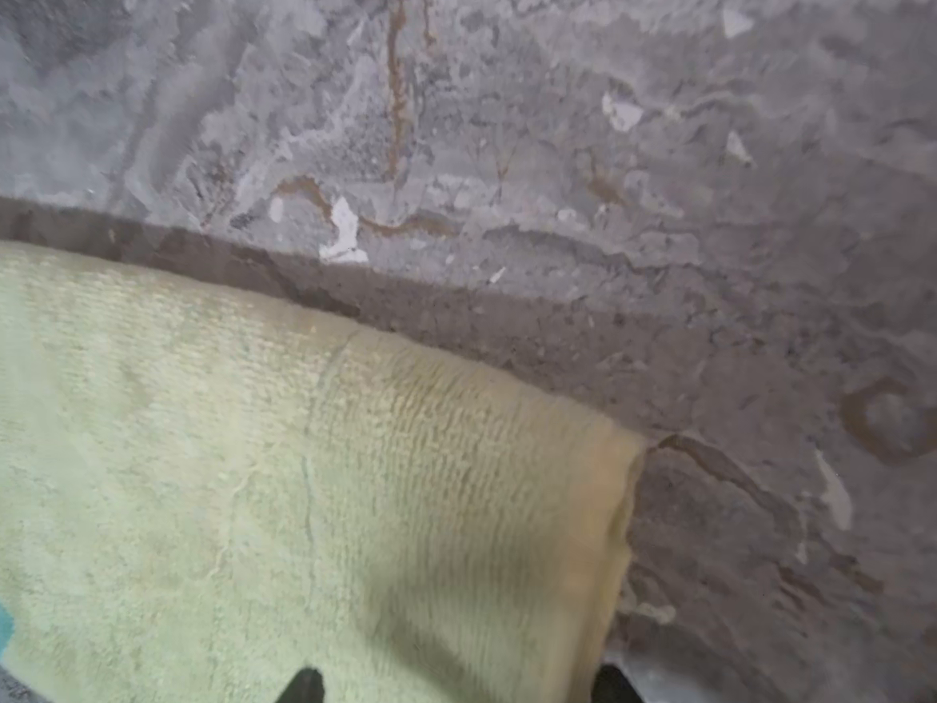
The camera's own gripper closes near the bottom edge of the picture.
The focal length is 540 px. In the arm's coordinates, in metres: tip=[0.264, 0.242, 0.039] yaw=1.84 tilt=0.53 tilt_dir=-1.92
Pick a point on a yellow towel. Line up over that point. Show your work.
Yellow towel: at (174, 485)
Where the gripper would land: (458, 690)
Gap right in the image ≈ -0.073 m
Gap up in the image ≈ 0.024 m
Image right, in the arm's axes = (cos(yaw), sin(yaw)) = (cos(1.84), sin(1.84)) = (-0.266, 0.964)
Image up, in the arm's axes = (-sin(yaw), cos(yaw)) = (-0.964, -0.266)
Move = gap right × image right + gap up × image up = -0.073 × (-0.266, 0.964) + 0.024 × (-0.964, -0.266) = (-0.004, -0.077) m
Target = tip + move = (0.264, 0.242) + (-0.004, -0.077) = (0.260, 0.165) m
Length of the move = √((-0.004)² + (-0.077)²) = 0.077 m
Already lined up (within 0.02 m)? 0.077 ≥ 0.02, so no
